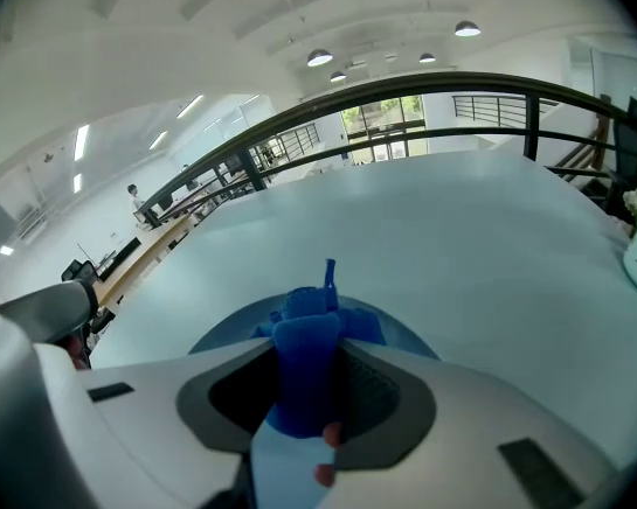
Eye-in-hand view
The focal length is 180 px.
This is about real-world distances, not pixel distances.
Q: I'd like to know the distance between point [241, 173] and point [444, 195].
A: 368.7 centimetres.
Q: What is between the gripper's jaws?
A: A blue object is between the gripper's jaws.
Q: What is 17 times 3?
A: It's 51
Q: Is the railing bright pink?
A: No, the railing is dark.
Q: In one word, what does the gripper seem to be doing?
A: Grasping
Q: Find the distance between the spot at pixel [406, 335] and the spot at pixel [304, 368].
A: 8.4 centimetres.
